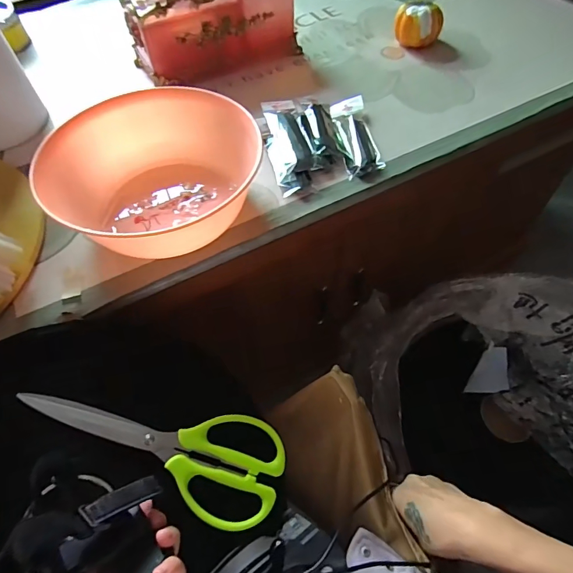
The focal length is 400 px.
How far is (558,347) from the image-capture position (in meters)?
0.627

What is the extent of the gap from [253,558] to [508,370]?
0.511 m

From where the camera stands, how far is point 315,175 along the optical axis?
527 mm

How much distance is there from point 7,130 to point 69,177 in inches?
9.00

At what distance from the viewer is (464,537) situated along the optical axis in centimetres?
32.5

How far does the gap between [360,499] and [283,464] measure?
0.100 meters

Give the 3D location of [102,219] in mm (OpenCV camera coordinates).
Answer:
(-224, -81, 483)

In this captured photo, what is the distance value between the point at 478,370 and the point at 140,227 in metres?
0.555

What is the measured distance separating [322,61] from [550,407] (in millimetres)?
690

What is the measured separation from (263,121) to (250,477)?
1.521ft

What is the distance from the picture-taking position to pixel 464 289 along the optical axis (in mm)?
725

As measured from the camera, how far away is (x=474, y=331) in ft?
2.192

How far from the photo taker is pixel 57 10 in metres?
0.846

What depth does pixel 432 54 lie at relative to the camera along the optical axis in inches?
26.93

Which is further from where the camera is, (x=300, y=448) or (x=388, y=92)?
(x=388, y=92)

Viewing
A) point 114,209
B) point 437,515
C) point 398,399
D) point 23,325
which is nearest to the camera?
point 437,515

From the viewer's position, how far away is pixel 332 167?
0.536 meters

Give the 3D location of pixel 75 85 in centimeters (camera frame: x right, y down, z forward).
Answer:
(-36.9, -35.3, 69.8)

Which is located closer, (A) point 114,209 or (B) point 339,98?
(A) point 114,209

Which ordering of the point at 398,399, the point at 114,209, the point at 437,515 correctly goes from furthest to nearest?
the point at 398,399, the point at 114,209, the point at 437,515

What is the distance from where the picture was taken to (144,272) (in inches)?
17.99

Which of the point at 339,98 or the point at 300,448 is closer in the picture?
the point at 300,448

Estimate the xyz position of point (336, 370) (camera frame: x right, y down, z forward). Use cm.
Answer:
(5.5, 9.1, 43.3)
